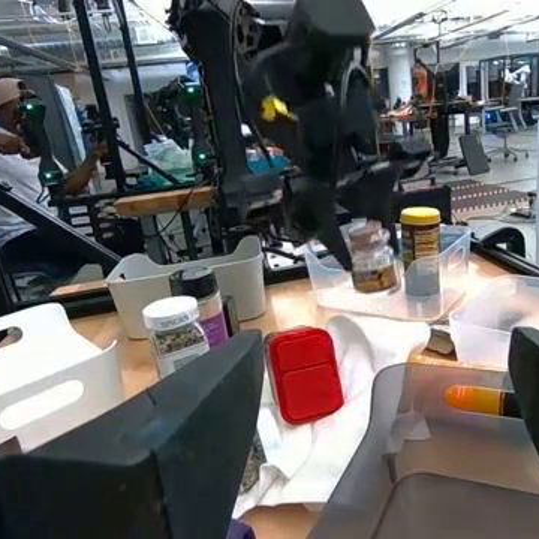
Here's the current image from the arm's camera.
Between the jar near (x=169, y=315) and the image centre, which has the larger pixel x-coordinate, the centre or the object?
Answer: The centre
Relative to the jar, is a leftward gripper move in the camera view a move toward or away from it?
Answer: Toward
